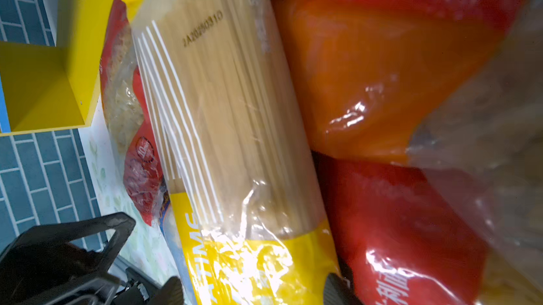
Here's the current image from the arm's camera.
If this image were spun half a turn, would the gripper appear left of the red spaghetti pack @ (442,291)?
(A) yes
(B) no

B

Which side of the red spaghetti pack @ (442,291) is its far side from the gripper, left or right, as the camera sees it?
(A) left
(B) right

B

